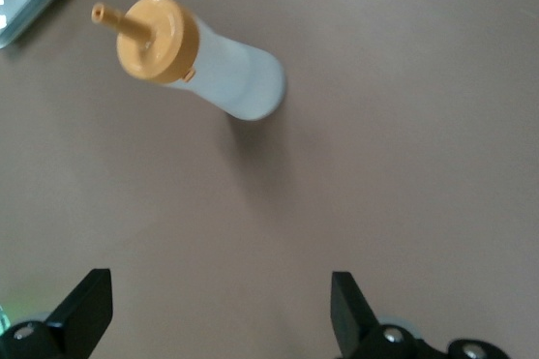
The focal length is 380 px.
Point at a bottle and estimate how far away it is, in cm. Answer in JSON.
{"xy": [167, 48], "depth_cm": 22.2}
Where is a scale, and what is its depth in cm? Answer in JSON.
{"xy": [5, 1], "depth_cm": 49.3}
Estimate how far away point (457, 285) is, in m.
0.283
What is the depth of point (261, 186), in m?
0.355
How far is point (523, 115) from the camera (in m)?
0.270
